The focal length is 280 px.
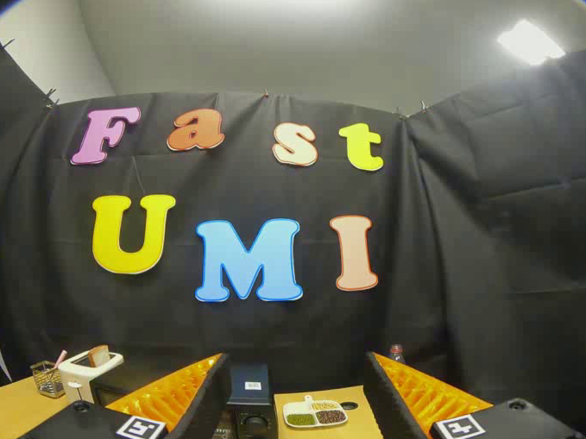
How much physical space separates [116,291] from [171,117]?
837mm

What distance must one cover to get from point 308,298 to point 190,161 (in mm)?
721

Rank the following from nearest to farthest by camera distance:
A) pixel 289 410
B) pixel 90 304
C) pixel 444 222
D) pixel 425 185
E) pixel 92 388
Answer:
1. pixel 92 388
2. pixel 289 410
3. pixel 90 304
4. pixel 444 222
5. pixel 425 185

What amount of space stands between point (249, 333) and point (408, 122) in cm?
129.3

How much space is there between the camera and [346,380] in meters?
0.804

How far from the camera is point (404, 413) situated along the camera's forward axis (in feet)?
0.232

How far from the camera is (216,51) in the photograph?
181.8 centimetres

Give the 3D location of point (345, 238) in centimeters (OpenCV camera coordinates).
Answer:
(18.9, 7.6, 100.1)

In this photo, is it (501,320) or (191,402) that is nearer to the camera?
(191,402)

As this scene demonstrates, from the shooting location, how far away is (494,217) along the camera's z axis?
724 mm

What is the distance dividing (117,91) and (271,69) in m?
1.559

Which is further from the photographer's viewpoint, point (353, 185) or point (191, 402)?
point (353, 185)

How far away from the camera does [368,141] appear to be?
1.214 metres

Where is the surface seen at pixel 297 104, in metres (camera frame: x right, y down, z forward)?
(0.016, -0.623, 1.235)

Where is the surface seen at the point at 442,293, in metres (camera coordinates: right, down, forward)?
(0.514, 0.281, 0.845)

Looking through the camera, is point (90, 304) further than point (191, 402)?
Yes

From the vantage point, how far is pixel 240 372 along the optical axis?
474 mm

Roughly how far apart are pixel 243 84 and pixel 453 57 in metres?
1.635

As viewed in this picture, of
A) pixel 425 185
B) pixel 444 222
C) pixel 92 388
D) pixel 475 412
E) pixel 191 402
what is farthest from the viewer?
pixel 425 185

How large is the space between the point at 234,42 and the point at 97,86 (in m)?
1.384

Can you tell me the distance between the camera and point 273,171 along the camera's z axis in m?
1.058

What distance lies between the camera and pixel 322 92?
194.4cm

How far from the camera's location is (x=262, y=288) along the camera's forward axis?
0.879 meters
